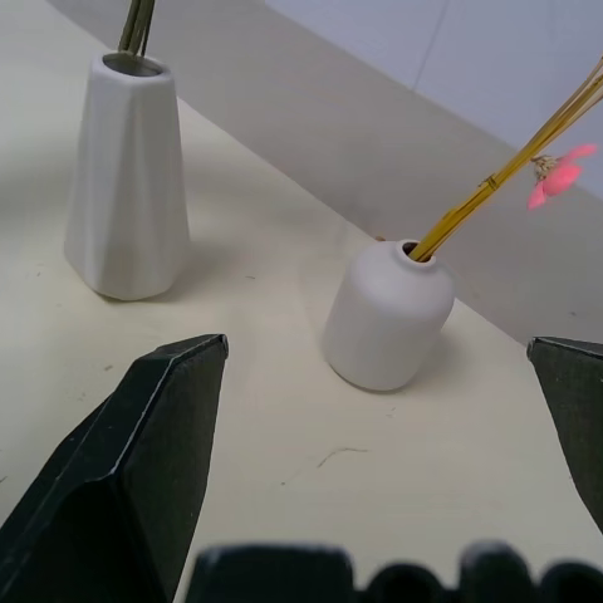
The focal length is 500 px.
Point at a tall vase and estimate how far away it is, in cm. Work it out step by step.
Location: (126, 245)
Endpoints: (119, 299), (152, 60)
Span in the image = √((152 - 119)² + (299 - 60)²) = 241 px
Physical span ≈ 14.6 cm
Distance = focal length × physical span / span in the image = 500 × 14.6 / 241 = 30.3 cm
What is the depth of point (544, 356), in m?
0.098
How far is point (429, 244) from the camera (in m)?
0.291
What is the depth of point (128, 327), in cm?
31.5
